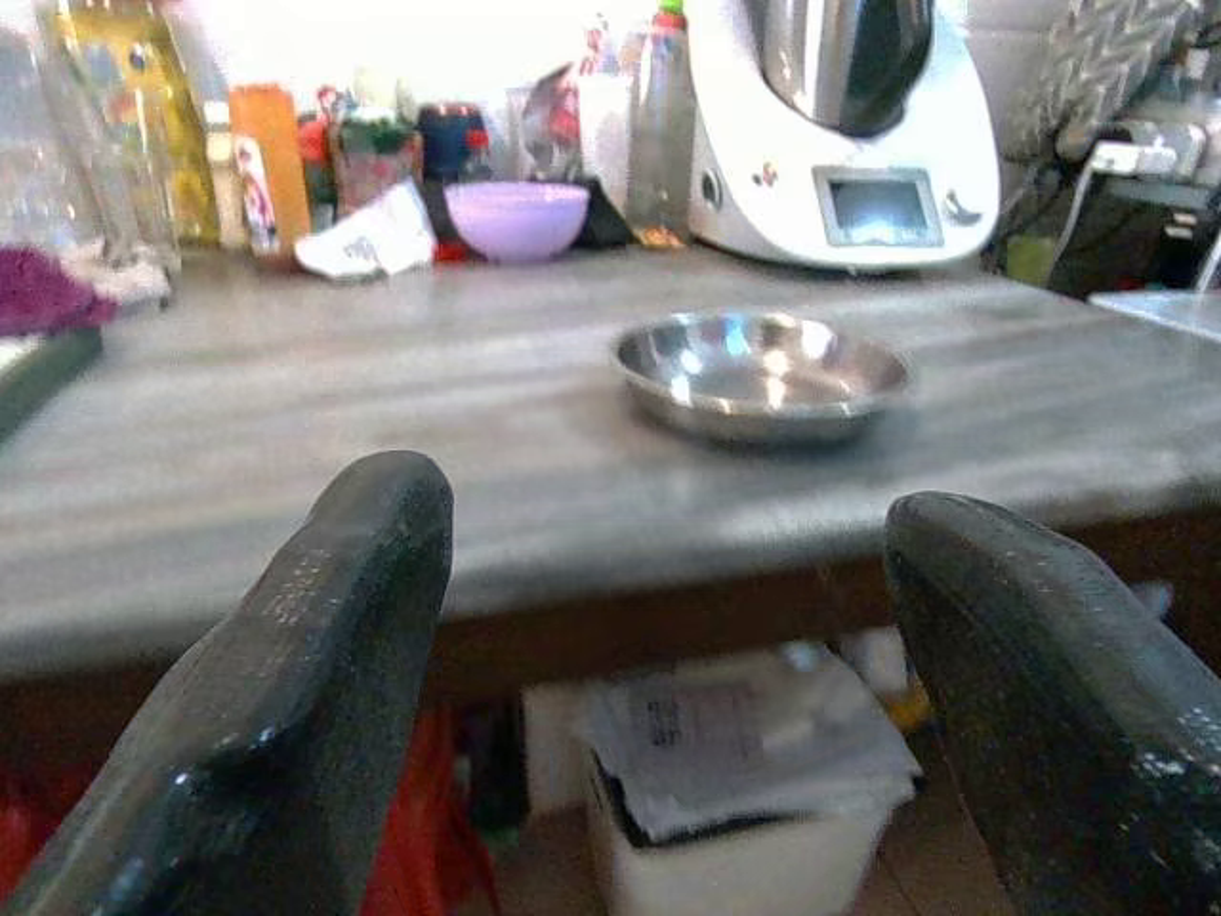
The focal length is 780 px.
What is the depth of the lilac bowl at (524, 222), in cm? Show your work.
Real span ≈ 12.1 cm
Opposite edges: (455, 222), (582, 222)
Span in pixels = 582 − 455 = 127 px
Depth = focal length × real span / span in pixels = 780 × 12.1 / 127 = 74.3 cm
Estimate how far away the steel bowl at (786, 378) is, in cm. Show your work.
Real span ≈ 14.5 cm
Opposite edges: (626, 378), (907, 378)
Span in pixels = 907 − 626 = 281 px
Depth = focal length × real span / span in pixels = 780 × 14.5 / 281 = 40.2 cm
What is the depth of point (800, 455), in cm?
36.7
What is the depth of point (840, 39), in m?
0.71
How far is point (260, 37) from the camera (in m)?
0.78
